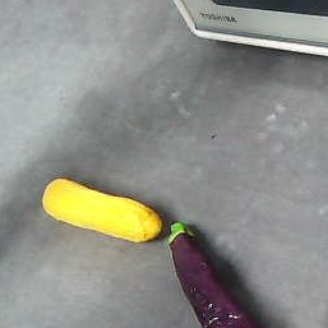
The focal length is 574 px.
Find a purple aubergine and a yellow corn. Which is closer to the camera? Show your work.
Purple aubergine: at (222, 309), depth: about 42.2 cm
Yellow corn: at (102, 210), depth: about 51.6 cm
Depths: 42.2 < 51.6
Closer to the camera: purple aubergine
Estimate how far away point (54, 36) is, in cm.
71.9
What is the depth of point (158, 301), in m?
0.490
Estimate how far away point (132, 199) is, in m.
0.516
